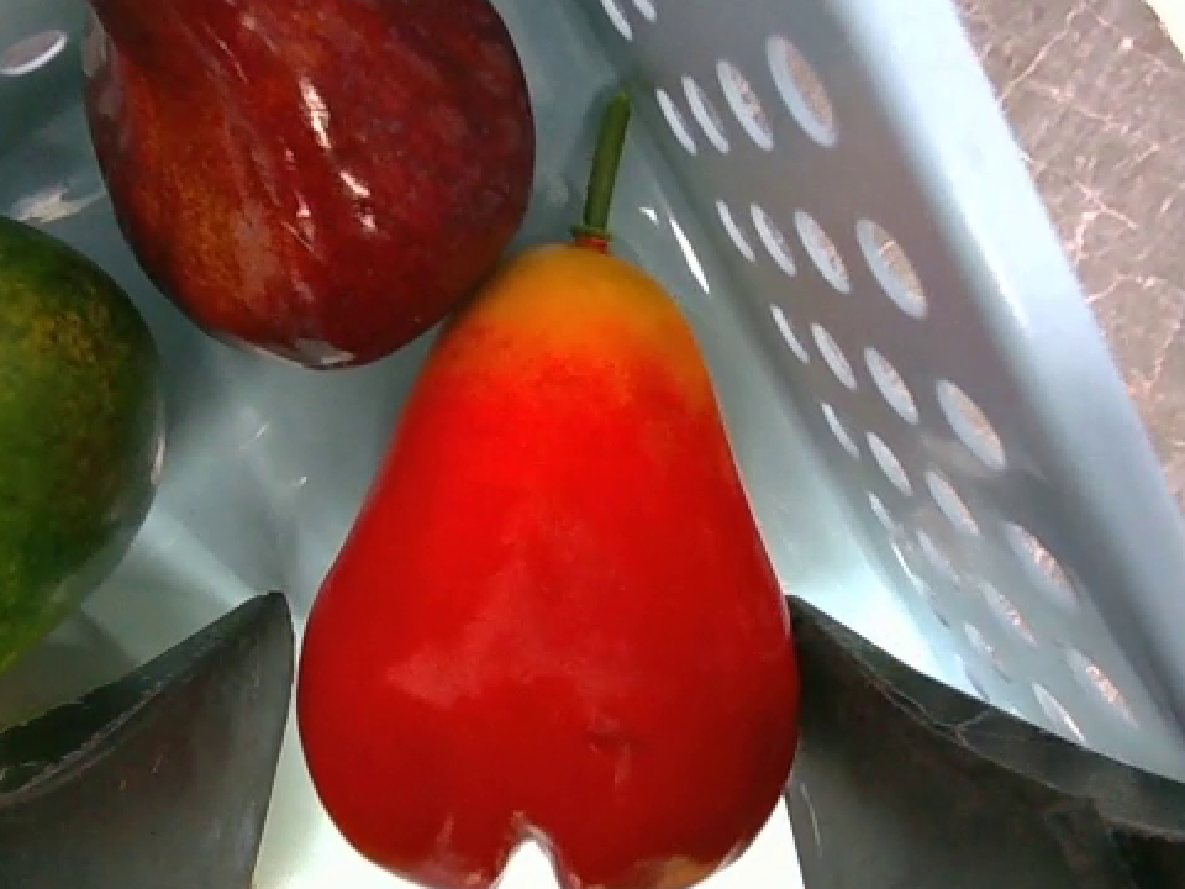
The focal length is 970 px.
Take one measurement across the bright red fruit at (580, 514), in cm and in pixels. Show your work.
True size ≈ 5.2 cm
Opposite edges: (319, 596), (736, 466)
Apparent size = √((736 − 319)² + (596 − 466)²) = 437 px
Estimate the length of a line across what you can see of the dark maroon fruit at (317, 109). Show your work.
True size ≈ 4.6 cm
Opposite edges: (99, 158), (518, 65)
Apparent size = √((518 − 99)² + (158 − 65)²) = 429 px
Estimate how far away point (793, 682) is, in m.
0.114
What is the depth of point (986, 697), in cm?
14.9
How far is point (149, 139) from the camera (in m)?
0.094
